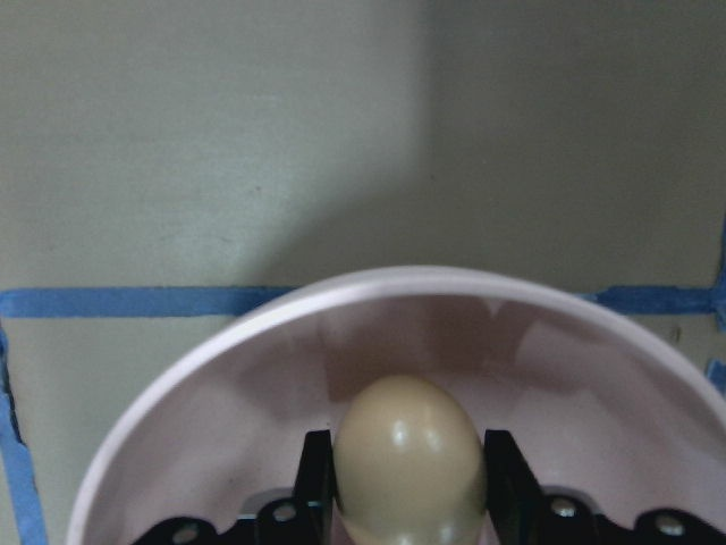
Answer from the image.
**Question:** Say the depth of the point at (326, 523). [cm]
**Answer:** 13 cm

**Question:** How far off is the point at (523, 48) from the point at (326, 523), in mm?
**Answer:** 136 mm

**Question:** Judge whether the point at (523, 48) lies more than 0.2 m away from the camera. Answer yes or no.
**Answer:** no

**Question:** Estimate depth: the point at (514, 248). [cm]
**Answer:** 16 cm

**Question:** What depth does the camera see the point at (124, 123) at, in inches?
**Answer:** 6 in

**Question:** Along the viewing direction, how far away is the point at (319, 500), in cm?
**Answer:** 12 cm

